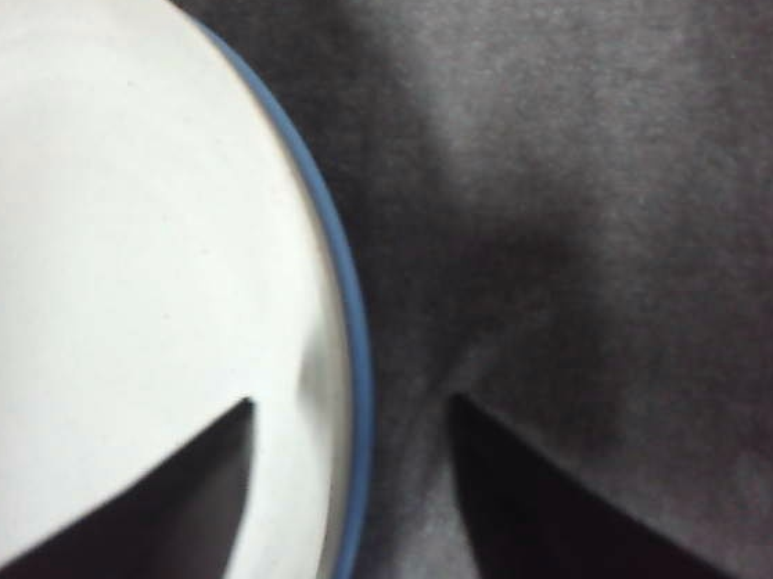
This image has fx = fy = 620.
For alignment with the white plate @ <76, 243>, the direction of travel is left.
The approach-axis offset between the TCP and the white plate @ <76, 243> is 52 millimetres.
